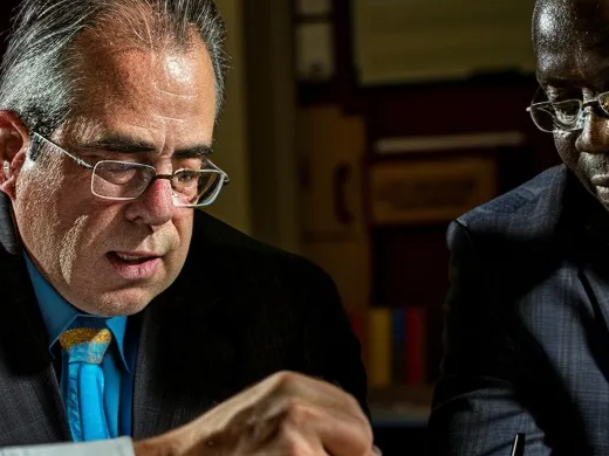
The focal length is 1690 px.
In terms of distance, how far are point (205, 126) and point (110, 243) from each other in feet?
0.64

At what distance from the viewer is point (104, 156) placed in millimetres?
2135

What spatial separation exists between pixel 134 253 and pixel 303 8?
3.05 meters

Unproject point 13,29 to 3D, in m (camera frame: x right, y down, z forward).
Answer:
(-0.39, -0.27, 2.33)

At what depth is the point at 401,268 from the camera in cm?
505

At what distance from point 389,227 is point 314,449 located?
370 cm

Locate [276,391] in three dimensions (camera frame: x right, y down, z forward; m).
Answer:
(-0.02, 0.13, 1.37)

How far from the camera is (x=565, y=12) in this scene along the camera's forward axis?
221 cm

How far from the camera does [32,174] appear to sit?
7.29 feet

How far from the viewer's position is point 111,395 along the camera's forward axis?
7.32 ft

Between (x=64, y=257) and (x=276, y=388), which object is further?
(x=64, y=257)

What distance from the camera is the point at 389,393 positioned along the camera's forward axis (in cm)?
432

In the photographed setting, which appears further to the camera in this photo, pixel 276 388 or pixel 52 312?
pixel 52 312

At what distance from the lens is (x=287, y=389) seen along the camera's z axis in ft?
4.51

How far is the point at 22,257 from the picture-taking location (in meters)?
2.26

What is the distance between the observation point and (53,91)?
2.20 metres

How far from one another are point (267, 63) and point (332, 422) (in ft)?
12.2

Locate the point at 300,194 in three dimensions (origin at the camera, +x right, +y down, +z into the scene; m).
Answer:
(-0.01, -0.10, 5.16)

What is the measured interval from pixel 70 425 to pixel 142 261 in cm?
23

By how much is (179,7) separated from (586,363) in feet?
2.31

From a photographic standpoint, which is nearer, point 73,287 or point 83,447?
point 83,447
